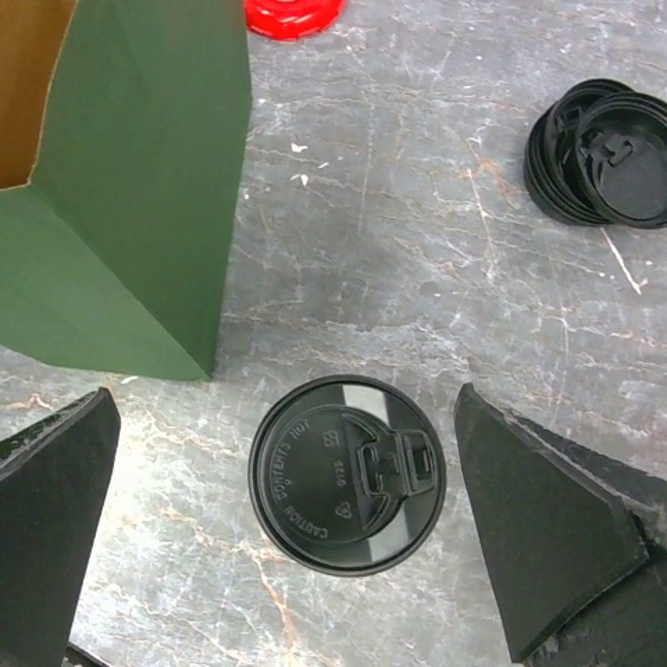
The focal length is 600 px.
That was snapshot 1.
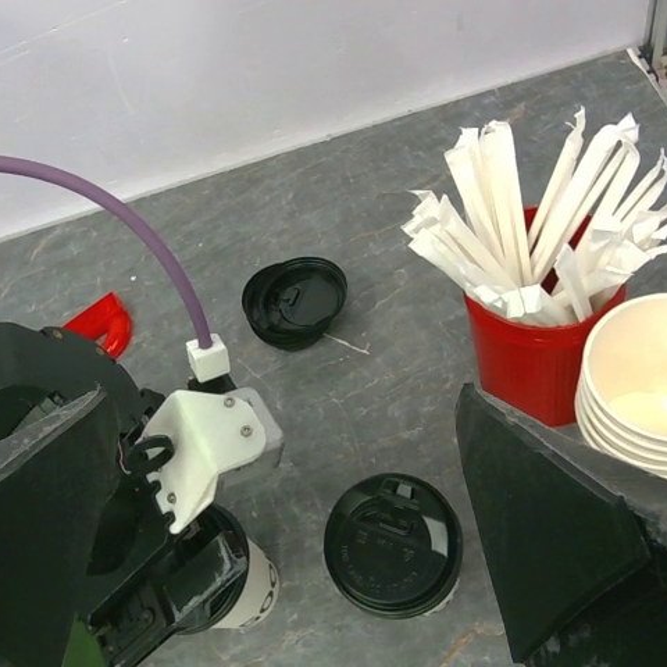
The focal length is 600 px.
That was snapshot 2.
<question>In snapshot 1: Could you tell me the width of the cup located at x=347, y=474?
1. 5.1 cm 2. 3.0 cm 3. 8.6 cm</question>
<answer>3</answer>
